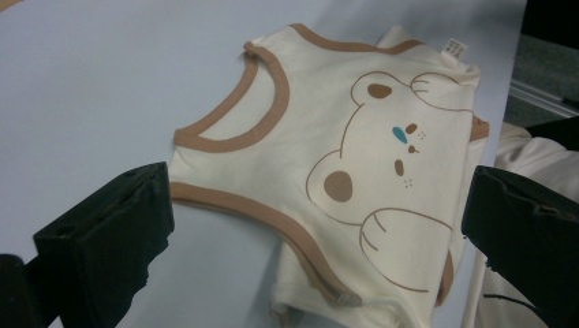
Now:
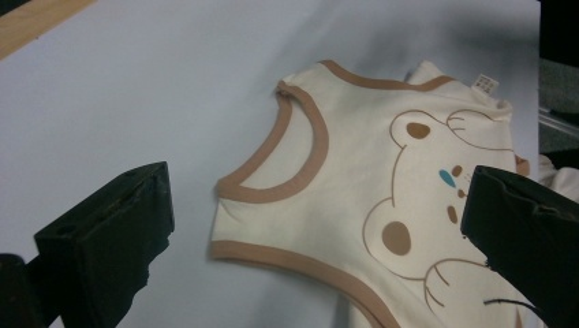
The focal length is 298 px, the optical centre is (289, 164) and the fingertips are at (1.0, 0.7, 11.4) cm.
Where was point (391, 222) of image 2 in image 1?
[335, 171]
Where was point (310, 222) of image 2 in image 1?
[259, 170]
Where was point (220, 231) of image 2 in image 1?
[173, 175]
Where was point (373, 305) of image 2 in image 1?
[304, 243]
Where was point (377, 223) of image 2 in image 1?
[322, 172]
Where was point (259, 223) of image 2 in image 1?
[211, 170]
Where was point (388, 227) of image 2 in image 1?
[332, 176]
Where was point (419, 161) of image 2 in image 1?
[374, 119]
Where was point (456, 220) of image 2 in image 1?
[402, 173]
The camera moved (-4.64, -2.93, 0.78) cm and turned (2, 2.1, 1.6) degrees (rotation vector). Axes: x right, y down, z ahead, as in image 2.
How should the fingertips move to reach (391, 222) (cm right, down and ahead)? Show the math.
Match in image 1: (335, 171)
Lens distortion: small
Without the rotation = (335, 171) rotated by (-2, -2.1, -1.6) degrees = (324, 180)
Disparity in x = 324 - 391 = -67 px
Pixels from centre = 324 - 289 = 35 px
Depth = (focal length · move right - pixels from centre · move ahead) / disparity = (298 · (-4.64) - 35 · 0.78) / (-67) = (-1382.72 - 27.3) / (-67) = -1410.02 / (-67) = 21.0 cm
Right of the camera = (x - centre x) · depth / focal length = (391 - 289) · 21.0 / 298 = 7.2 cm
Down from the camera = (y - centre y) · depth / focal length = (222 - 164) · 21.0 / 298 = 4.1 cm
From the fingertips = (right, down, depth) - fingertips = (7.2, 4.1, 21.0) - (1.0, 0.7, 11.4) = (6.2, 3.4, 9.6) cm
Between the fingers? no
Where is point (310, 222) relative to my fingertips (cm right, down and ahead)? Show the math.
Match in image 1: (259, 170)
Lens distortion: small
Without the rotation = (259, 170) rotated by (-2, -2.1, -1.6) degrees = (248, 181)
Disparity in x = 248 - 310 = -62 px
Pixels from centre = 248 - 289 = -41 px
Depth = (focal length · move right - pixels from centre · move ahead) / disparity = (298 · (-4.64) - (-41) · 0.78) / (-62) = (-1382.72 - (-31.98)) / (-62) = -1350.74 / (-62) = 21.8 cm
Right of the camera = (x - centre x) · depth / focal length = (310 - 289) · 21.8 / 298 = 1.5 cm
Down from the camera = (y - centre y) · depth / focal length = (222 - 164) · 21.8 / 298 = 4.2 cm
From the fingertips = (right, down, depth) - fingertips = (1.5, 4.2, 21.8) - (1.0, 0.7, 11.4) = (0.5, 3.5, 10.4) cm
Between the fingers? no
